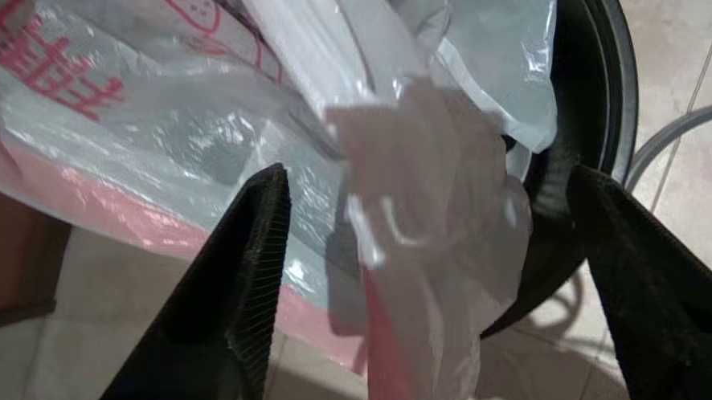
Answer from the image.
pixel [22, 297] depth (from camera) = 64 cm
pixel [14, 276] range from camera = 62 cm
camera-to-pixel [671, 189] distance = 46 cm
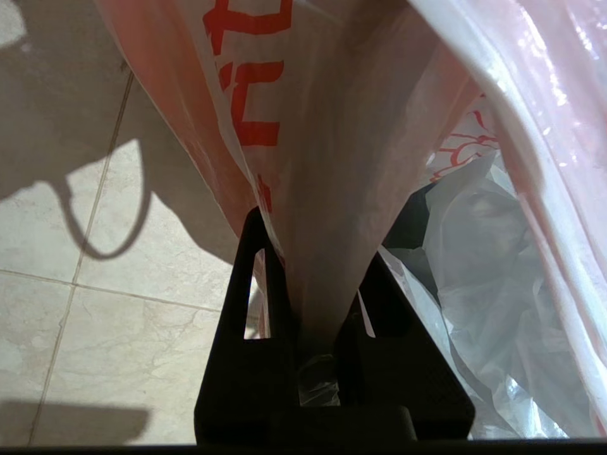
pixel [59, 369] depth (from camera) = 37 cm
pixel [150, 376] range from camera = 41 cm
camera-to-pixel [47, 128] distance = 29 cm
